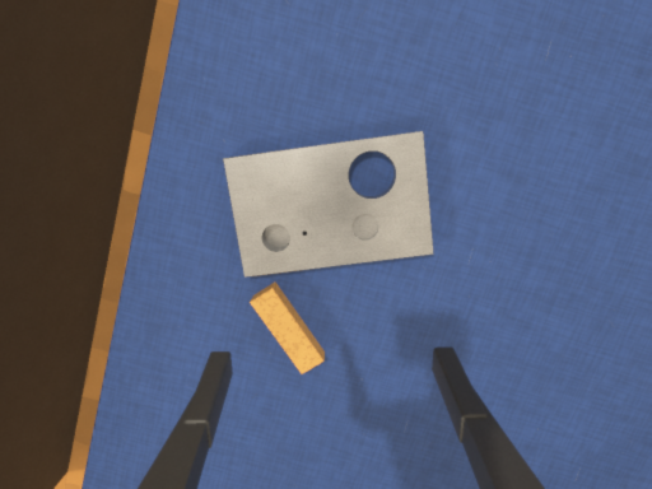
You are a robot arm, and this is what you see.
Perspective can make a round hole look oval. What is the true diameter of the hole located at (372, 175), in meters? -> 0.042 m.
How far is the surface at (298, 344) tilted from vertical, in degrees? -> 90°.
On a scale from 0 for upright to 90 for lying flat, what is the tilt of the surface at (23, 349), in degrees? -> 0°.
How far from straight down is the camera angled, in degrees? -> 13°.
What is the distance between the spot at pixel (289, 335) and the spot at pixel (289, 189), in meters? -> 0.140 m.
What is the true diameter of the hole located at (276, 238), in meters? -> 0.026 m.
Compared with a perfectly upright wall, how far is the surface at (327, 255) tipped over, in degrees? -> 90°.
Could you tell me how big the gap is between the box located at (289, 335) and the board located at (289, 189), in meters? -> 0.013 m.
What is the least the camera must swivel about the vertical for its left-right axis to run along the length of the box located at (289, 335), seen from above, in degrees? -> 57°.
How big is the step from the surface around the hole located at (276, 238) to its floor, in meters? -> 0.018 m.
